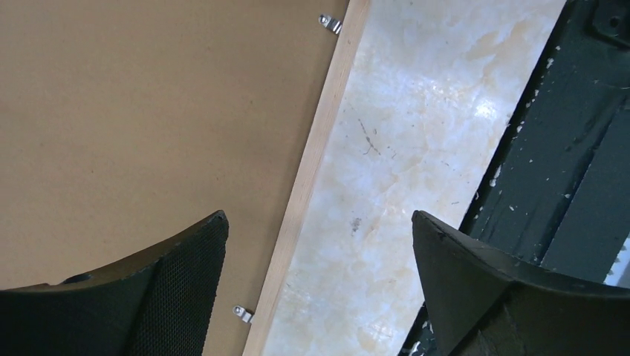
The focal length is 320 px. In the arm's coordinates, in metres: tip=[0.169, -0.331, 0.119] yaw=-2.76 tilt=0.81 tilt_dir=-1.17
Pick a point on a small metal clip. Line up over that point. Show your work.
Small metal clip: pixel (329, 22)
Spot straight below the gripper: (322, 195)
Error right in the image ≈ 0.005 m
Error up in the image ≈ 0.131 m
Image right, in the arm's axes = (cos(yaw), sin(yaw)) = (cos(-2.76), sin(-2.76)) = (-0.928, -0.372)
Image up, in the arm's axes = (-sin(yaw), cos(yaw)) = (0.372, -0.928)
Move = error right · image right + error up · image up = 0.005 · (-0.928, -0.372) + 0.131 · (0.372, -0.928) = (0.044, -0.123) m
New position = tip + move = (0.169, -0.331) + (0.044, -0.123) = (0.213, -0.454) m
Distance to move = √(0.044² + (-0.123)²) = 0.131 m
Lined up before moving (within 0.02 m)? 0.131 ≥ 0.02, so no
